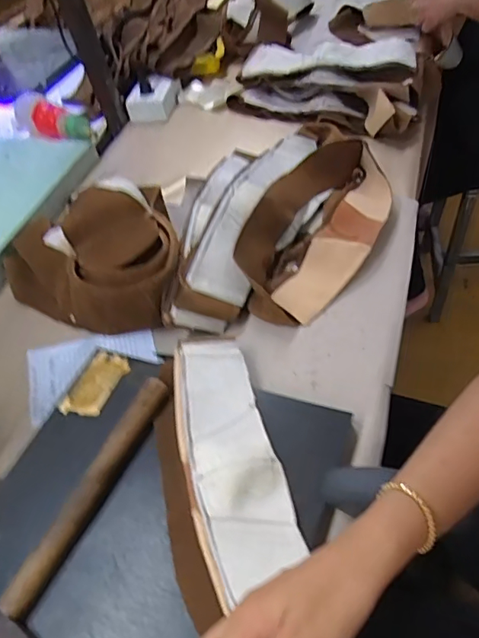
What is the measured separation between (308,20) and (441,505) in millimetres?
1170

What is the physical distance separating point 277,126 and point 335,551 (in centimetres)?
77.5

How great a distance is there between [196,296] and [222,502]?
244mm

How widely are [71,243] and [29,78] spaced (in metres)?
0.64

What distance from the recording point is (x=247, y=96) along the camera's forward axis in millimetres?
925

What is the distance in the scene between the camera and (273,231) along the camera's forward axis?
65.2 centimetres

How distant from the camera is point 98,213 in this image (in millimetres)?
681

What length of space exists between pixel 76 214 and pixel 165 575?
18.20 inches

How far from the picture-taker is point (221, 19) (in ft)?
3.50

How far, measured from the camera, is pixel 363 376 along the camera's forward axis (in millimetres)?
535

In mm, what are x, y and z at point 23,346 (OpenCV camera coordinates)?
(-256, 36, 637)

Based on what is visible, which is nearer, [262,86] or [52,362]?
[52,362]

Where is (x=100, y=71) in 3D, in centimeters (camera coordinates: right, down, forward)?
(-22.8, -41.3, 90.8)

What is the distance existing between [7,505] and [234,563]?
229 millimetres

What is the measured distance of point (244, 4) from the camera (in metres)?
1.13

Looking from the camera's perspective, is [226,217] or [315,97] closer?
[226,217]

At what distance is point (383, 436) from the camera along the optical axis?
49.0 centimetres

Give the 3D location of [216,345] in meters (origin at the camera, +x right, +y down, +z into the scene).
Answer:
(-0.023, 0.030, 0.556)

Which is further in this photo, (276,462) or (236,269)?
(236,269)

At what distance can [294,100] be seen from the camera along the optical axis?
0.89 metres

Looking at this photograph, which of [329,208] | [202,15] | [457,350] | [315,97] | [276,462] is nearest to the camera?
[276,462]

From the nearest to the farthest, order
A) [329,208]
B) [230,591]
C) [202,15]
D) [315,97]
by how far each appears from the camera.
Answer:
[230,591]
[329,208]
[315,97]
[202,15]

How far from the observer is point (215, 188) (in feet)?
2.34
